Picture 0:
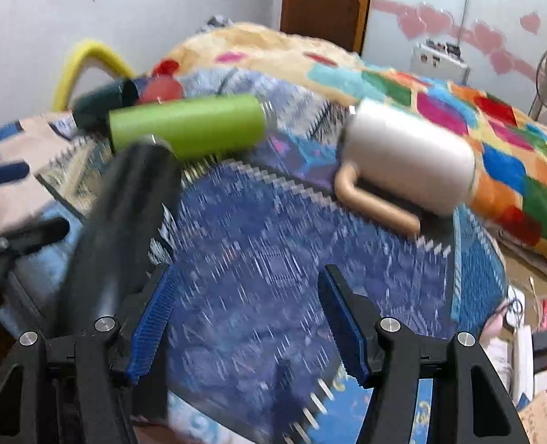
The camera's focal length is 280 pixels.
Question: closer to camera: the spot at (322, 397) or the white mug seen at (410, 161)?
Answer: the spot at (322, 397)

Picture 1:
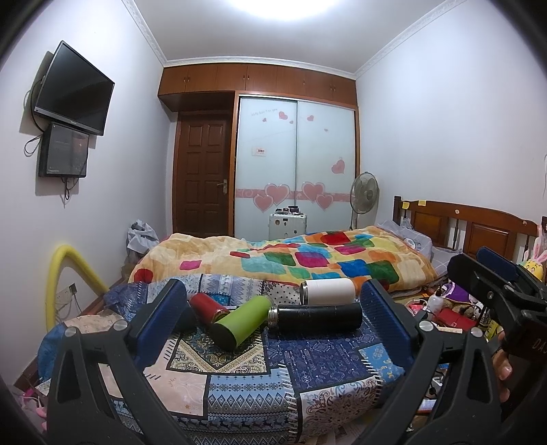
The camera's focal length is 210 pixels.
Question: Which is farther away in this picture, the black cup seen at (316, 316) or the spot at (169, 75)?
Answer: the spot at (169, 75)

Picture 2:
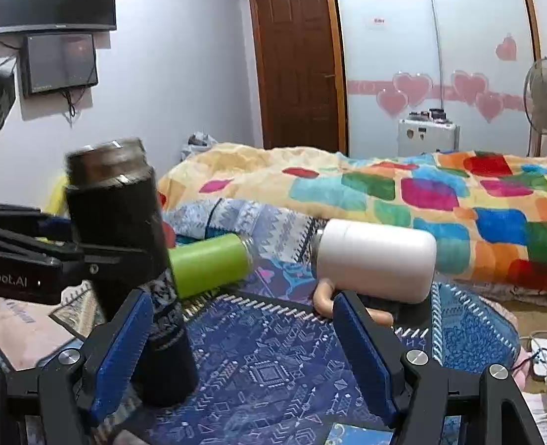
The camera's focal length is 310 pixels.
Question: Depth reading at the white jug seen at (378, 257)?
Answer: ~31.4 centimetres

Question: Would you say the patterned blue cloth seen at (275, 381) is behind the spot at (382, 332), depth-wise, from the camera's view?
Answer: yes

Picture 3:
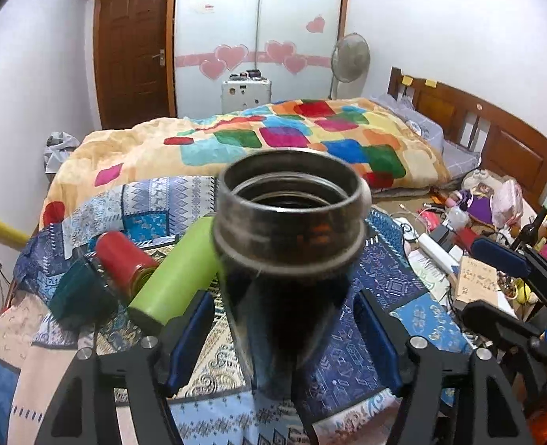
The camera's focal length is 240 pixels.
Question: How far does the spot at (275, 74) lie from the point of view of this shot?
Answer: ~189.2 centimetres

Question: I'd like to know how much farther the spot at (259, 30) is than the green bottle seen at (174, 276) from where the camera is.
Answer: ~136.1 centimetres

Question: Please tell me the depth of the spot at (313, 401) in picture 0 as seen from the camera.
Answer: ~13.6 centimetres

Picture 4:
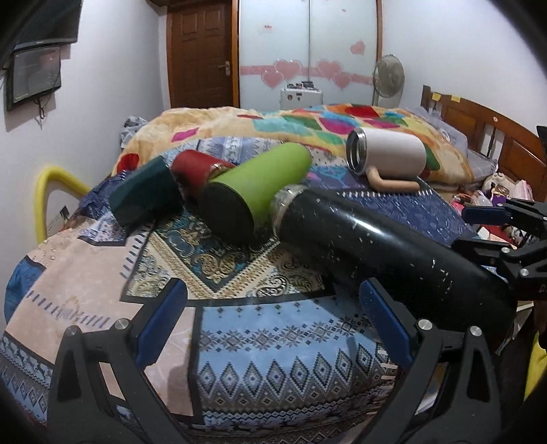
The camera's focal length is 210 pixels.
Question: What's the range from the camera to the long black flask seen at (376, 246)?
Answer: ~12.0 centimetres

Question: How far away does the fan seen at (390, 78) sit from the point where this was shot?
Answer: ~131.5 centimetres

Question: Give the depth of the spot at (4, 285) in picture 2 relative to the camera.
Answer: ~8.8 centimetres

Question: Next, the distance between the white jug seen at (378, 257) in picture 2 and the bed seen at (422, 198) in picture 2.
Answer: ~49.8 centimetres

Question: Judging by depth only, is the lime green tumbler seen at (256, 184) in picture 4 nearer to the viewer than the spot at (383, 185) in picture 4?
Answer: yes

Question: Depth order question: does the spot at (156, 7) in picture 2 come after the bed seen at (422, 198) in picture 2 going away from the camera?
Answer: yes

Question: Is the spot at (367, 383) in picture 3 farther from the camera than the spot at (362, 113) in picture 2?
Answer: no

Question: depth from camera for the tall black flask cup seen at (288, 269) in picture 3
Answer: ~7.6 centimetres

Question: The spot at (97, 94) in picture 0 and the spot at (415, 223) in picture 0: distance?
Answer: ~40.2 centimetres

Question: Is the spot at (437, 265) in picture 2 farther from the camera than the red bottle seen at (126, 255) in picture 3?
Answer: yes

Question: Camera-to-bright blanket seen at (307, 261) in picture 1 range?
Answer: ~101.8 centimetres

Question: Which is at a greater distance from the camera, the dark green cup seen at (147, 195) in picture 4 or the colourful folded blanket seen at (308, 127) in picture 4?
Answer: the colourful folded blanket

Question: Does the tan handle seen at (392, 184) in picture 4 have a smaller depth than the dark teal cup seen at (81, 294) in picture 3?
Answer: no

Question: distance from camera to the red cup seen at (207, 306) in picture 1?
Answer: ~43.2 centimetres

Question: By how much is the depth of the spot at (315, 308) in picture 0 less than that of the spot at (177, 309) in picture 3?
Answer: 3.2 centimetres

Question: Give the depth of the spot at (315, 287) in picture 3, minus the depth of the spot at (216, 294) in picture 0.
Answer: -9.8 centimetres

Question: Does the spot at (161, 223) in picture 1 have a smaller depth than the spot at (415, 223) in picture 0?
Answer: no

